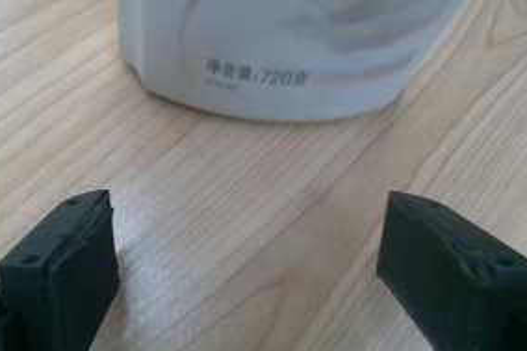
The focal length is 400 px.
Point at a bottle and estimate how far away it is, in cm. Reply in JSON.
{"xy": [251, 60], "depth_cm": 11.0}
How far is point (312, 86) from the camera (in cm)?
12.0
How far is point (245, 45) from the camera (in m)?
0.106
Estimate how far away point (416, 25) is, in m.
0.104
